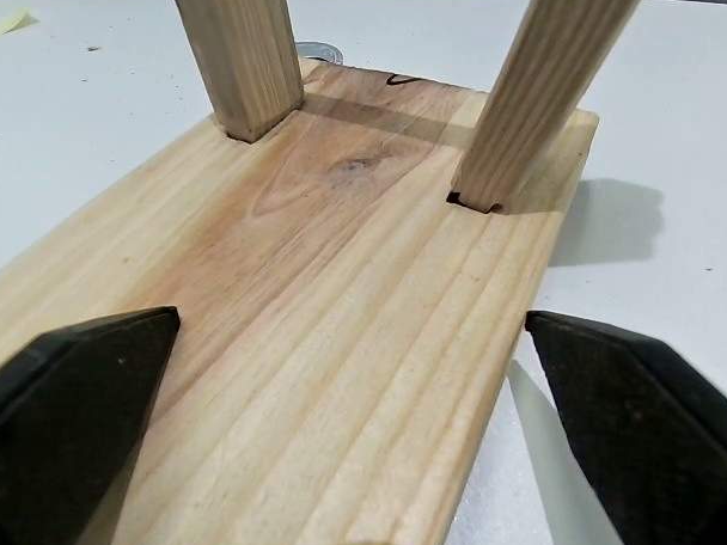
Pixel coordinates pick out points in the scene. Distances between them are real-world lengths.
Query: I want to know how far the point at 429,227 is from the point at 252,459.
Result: ~0.082 metres
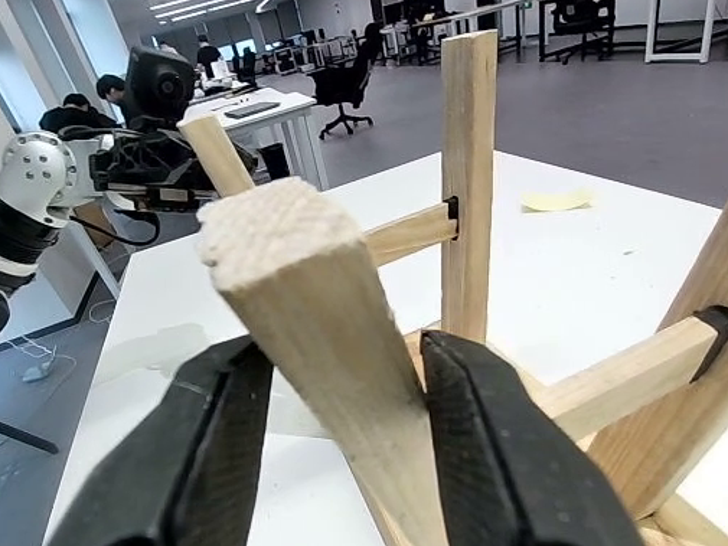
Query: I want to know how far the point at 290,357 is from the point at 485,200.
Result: ~0.159 metres
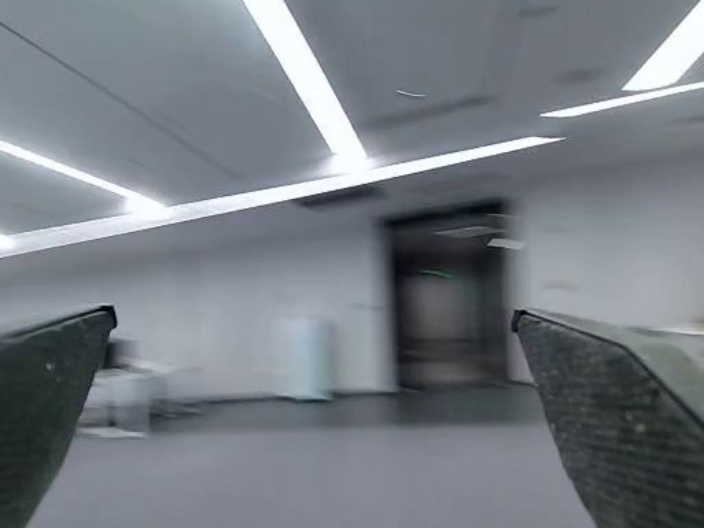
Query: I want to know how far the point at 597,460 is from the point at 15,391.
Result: ~0.092 metres
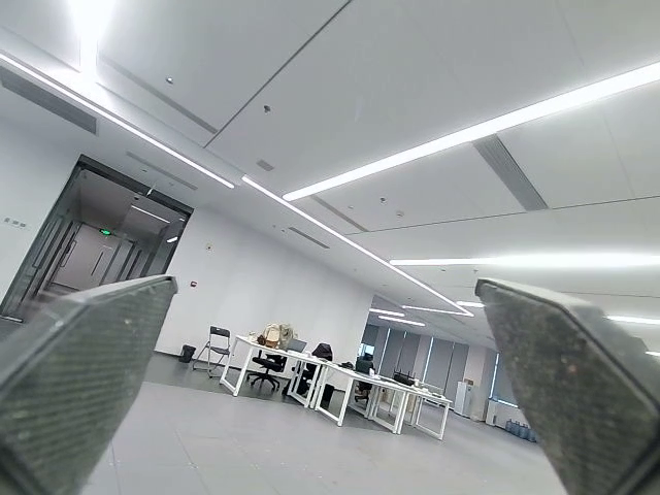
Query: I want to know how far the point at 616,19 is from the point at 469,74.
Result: ~0.644 metres
